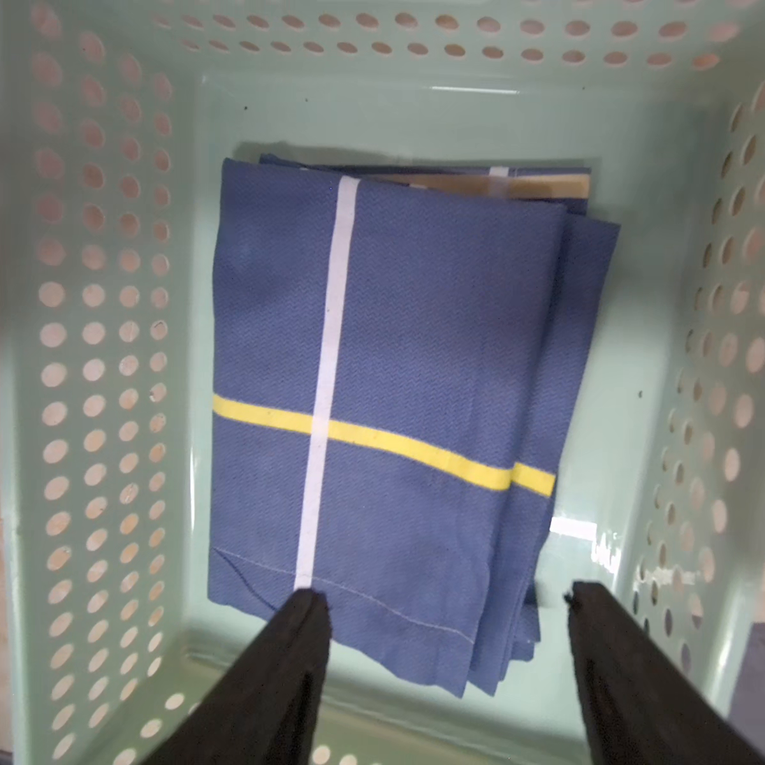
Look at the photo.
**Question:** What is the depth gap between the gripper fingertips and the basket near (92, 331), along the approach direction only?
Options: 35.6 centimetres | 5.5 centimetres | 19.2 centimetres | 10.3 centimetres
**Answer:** 10.3 centimetres

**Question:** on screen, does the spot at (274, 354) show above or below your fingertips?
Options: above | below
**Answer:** above

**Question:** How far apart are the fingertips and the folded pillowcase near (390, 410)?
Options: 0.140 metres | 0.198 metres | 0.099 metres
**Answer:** 0.099 metres

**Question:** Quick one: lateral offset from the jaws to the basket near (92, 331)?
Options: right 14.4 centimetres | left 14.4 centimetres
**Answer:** left 14.4 centimetres

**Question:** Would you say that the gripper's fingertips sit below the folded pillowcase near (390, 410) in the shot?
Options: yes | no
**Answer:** yes

